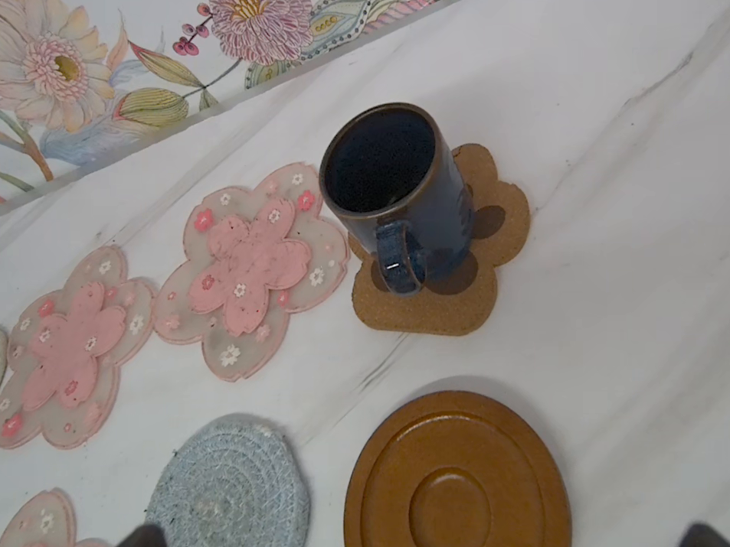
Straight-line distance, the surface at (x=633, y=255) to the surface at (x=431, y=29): twenty-four centimetres.
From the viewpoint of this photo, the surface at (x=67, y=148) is fifty-six centimetres away.
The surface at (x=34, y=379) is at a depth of forty-three centimetres.
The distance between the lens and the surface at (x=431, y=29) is forty centimetres.
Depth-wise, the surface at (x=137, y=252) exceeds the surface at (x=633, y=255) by eighteen centimetres.
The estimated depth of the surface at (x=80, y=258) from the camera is forty-seven centimetres.
